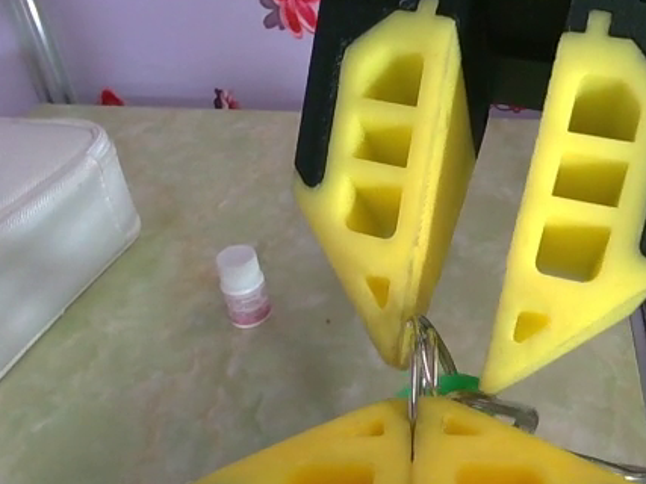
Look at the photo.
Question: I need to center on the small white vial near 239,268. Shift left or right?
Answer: left

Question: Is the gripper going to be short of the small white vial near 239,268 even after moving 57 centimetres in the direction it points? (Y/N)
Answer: N

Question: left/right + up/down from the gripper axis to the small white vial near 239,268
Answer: 11.1 centimetres to the left, then 14.5 centimetres down

